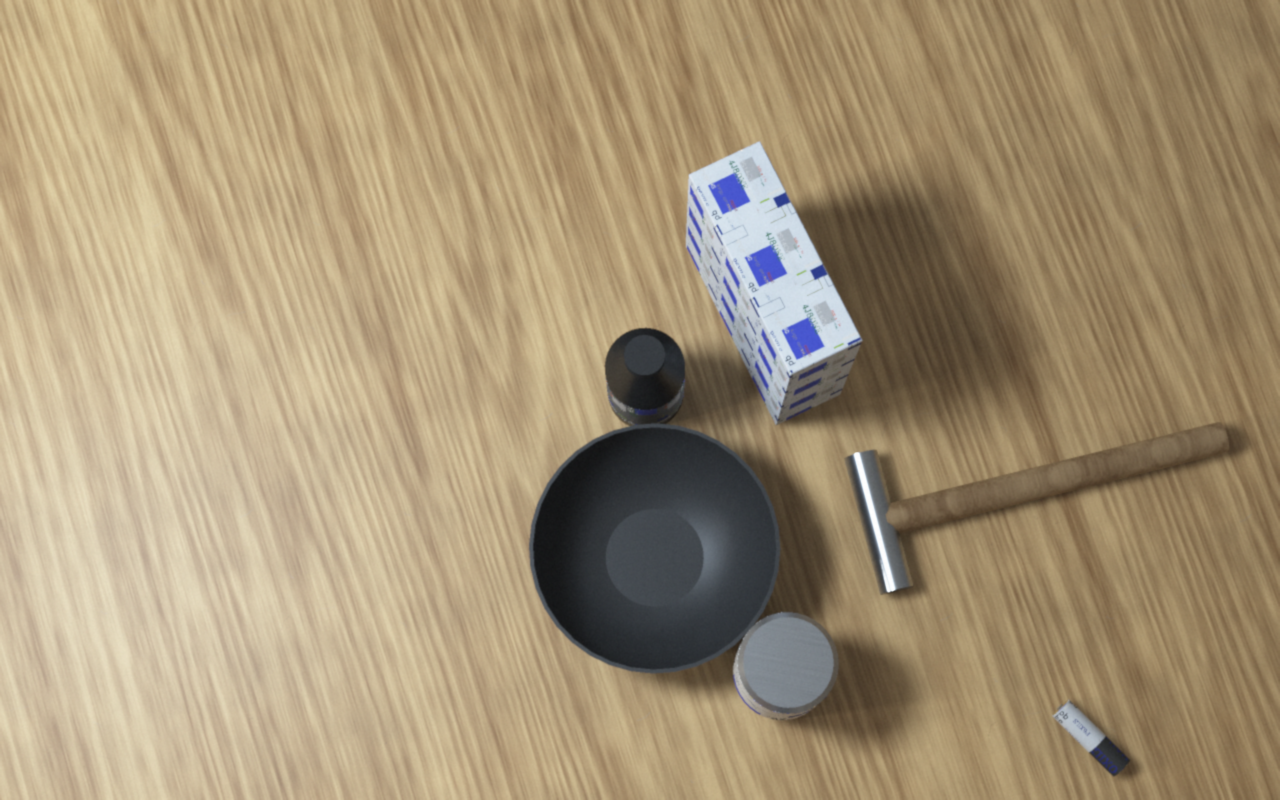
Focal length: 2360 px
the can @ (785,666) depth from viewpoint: 172 cm.
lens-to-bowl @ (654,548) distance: 184 cm.
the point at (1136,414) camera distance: 187 cm.
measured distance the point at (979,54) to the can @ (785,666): 54 cm.
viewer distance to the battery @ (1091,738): 180 cm.
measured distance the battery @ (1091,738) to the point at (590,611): 40 cm.
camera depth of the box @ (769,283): 167 cm.
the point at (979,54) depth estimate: 192 cm.
